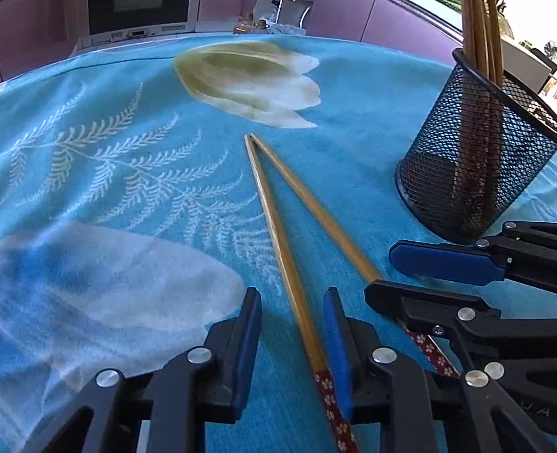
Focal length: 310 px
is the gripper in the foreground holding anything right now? It doesn't look like it, its jaws are open with a stick lying between them.
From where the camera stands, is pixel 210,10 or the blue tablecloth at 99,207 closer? the blue tablecloth at 99,207
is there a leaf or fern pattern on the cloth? Yes, there are pale fern-like fronds printed on it.
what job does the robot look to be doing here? Picking up chopsticks, probably to put in a holder.
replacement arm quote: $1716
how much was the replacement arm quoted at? It was quoted at $1716.
